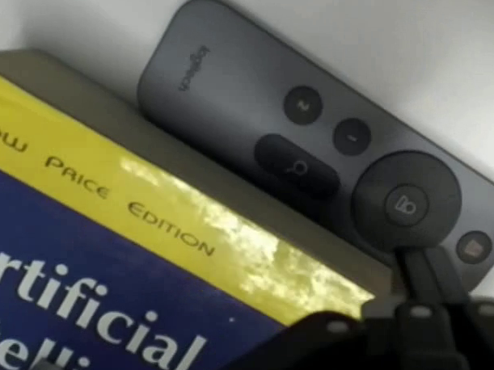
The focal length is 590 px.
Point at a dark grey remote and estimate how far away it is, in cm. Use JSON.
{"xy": [236, 94], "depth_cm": 19.7}
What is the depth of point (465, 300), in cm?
13.5
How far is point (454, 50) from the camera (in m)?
0.197
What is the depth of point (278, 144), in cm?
20.2
